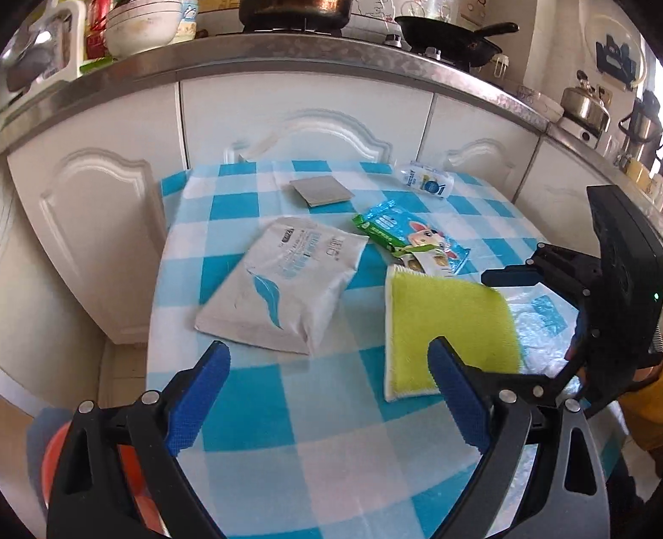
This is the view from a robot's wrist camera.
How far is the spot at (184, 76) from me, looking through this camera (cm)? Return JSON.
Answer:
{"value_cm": 23.7}
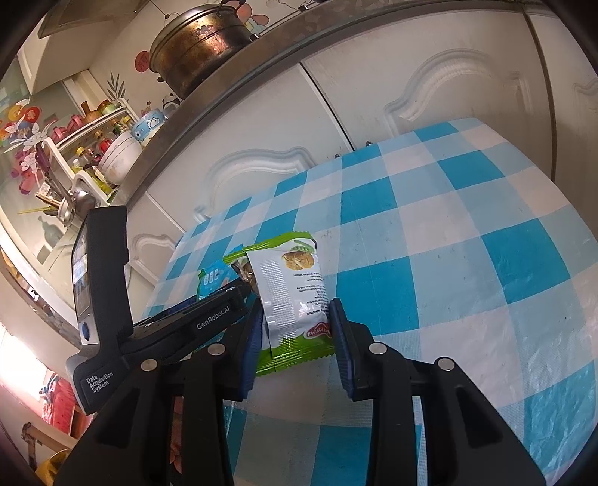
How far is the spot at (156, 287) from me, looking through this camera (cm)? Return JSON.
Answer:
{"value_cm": 38.3}
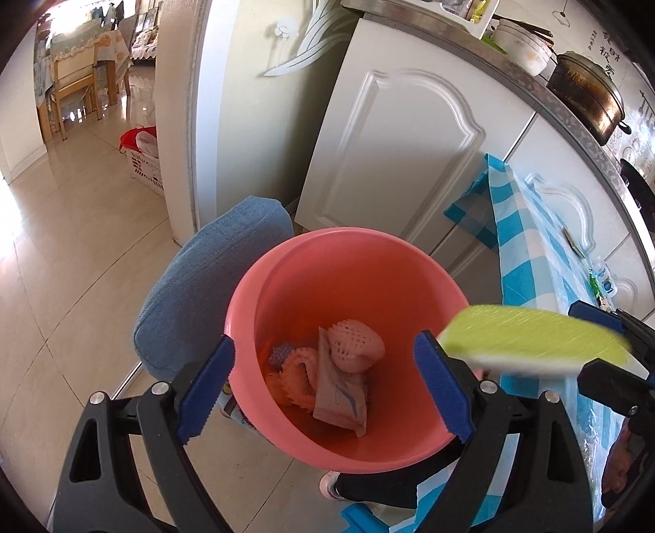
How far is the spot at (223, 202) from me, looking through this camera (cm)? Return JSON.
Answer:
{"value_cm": 54.4}
